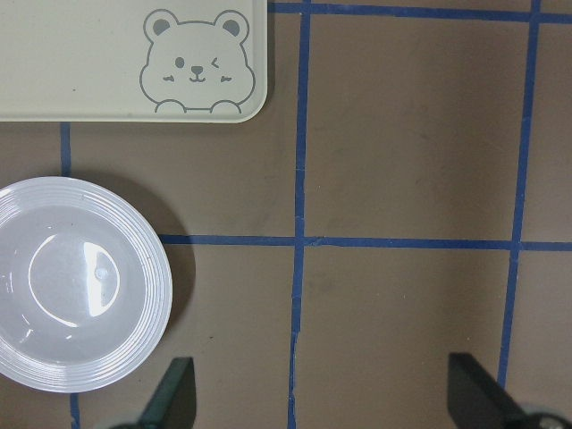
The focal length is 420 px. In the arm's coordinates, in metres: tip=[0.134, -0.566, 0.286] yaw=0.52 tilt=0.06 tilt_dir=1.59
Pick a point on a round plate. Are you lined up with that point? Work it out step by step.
Round plate: at (86, 285)
Going straight down, the gripper lands at: (292, 251)
Offset right in the image: about -0.222 m
Offset up in the image: about -0.031 m
Image right, in the arm's axes = (cos(yaw), sin(yaw)) = (cos(0.52), sin(0.52)) = (0.868, 0.497)
Image up, in the arm's axes = (-sin(yaw), cos(yaw)) = (-0.497, 0.868)
Move = offset right * image right + offset up * image up = -0.222 * (0.868, 0.497) + (-0.031) * (-0.497, 0.868) = (-0.177, -0.137) m
Target = tip + move = (0.134, -0.566) + (-0.177, -0.137) = (-0.043, -0.703) m
Length of the move = sqrt((-0.177)^2 + (-0.137)^2) = 0.224 m
Lined up (within 0.02 m)? 0.224 >= 0.02, so no
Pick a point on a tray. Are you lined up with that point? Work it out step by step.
Tray: at (94, 60)
Going straight down, the gripper lands at: (292, 251)
Offset right in the image: about -0.196 m
Offset up in the image: about 0.201 m
Image right, in the arm's axes = (cos(yaw), sin(yaw)) = (cos(0.52), sin(0.52)) = (0.868, 0.497)
Image up, in the arm's axes = (-sin(yaw), cos(yaw)) = (-0.497, 0.868)
Move = offset right * image right + offset up * image up = -0.196 * (0.868, 0.497) + 0.201 * (-0.497, 0.868) = (-0.270, 0.077) m
Target = tip + move = (0.134, -0.566) + (-0.270, 0.077) = (-0.136, -0.489) m
Length of the move = sqrt((-0.270)^2 + 0.077^2) = 0.281 m
Lined up (within 0.02 m)? 0.281 >= 0.02, so no
